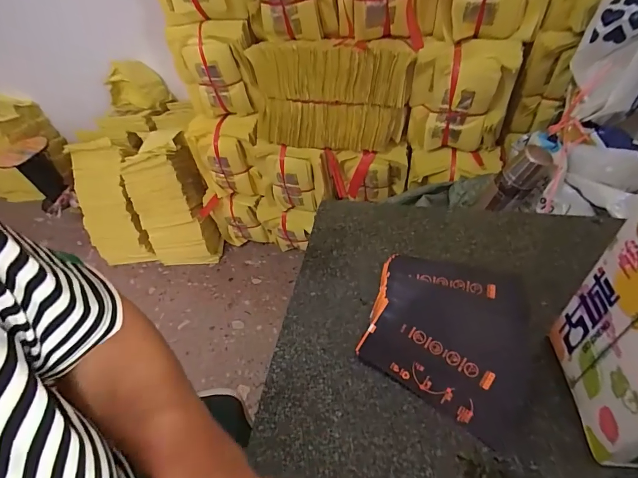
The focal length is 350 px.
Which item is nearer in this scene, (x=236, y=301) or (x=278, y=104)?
(x=278, y=104)

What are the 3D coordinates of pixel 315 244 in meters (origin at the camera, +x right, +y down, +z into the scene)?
(-0.004, 0.006, 0.430)

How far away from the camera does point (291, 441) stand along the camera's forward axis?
0.283 metres

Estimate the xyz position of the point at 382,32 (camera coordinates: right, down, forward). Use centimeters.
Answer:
(15.7, -51.0, 87.6)

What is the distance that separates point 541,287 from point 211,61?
0.987m

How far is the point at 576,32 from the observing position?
29.81 inches

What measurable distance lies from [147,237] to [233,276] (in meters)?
0.371

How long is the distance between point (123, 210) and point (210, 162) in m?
0.474

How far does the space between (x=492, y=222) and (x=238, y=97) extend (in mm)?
919

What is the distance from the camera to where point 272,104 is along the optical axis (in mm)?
1007

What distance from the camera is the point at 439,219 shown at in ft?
1.435

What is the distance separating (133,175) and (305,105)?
72.0 cm

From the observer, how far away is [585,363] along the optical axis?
26.3cm

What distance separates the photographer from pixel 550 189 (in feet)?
2.114

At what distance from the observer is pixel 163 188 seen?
1273 millimetres

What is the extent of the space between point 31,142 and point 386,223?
2101 millimetres

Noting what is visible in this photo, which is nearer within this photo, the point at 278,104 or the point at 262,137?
the point at 278,104

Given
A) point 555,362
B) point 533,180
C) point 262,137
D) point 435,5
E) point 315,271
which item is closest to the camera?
point 555,362

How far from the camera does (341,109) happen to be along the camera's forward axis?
0.951 metres

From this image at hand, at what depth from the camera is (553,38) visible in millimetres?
782

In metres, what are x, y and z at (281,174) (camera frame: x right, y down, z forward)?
(-0.118, -0.203, 1.113)

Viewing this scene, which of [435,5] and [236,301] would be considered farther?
[236,301]

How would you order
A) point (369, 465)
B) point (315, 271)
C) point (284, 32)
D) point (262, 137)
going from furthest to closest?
1. point (262, 137)
2. point (284, 32)
3. point (315, 271)
4. point (369, 465)
